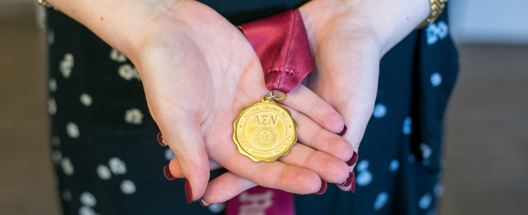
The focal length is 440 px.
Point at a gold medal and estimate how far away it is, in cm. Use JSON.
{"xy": [265, 130], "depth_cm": 30.7}
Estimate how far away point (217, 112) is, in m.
0.294
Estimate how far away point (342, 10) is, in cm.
32.2
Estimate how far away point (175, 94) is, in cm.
25.4
